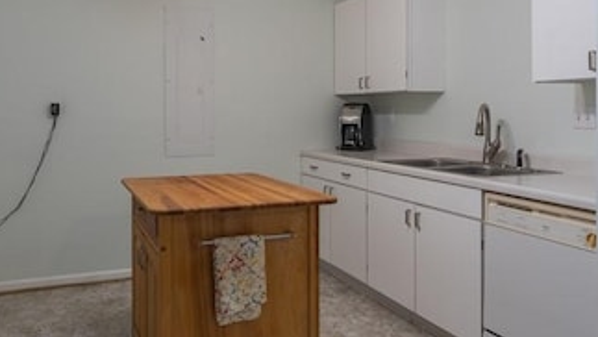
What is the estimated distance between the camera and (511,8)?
119 inches

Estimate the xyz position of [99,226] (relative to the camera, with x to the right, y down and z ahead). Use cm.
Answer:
(-145, 42, 352)

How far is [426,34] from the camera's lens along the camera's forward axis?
3.43m

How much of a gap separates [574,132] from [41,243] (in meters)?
3.30

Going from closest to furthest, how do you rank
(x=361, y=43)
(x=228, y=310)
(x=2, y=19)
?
1. (x=228, y=310)
2. (x=2, y=19)
3. (x=361, y=43)

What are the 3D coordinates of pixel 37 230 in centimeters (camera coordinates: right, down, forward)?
(-181, 43, 333)

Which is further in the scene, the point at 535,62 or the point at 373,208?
the point at 373,208

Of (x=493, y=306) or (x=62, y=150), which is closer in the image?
(x=493, y=306)

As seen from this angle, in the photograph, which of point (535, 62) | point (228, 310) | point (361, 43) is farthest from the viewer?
point (361, 43)

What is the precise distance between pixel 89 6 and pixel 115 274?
1.95 metres

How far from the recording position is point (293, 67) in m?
4.08

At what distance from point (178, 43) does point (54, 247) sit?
1.71 m

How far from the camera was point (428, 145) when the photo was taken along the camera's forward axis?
12.2ft

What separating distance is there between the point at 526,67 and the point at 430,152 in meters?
0.93

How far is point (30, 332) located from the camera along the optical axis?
274cm

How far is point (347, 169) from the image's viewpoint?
353cm

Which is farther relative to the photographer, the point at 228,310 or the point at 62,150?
the point at 62,150

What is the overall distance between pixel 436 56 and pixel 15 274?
3216 mm

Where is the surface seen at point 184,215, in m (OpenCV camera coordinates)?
(-0.44, 0.17, 1.86)

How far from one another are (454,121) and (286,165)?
1.32 metres

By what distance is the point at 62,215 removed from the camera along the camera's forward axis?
340 centimetres

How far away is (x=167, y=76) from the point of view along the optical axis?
3.62 m

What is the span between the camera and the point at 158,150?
3658 mm
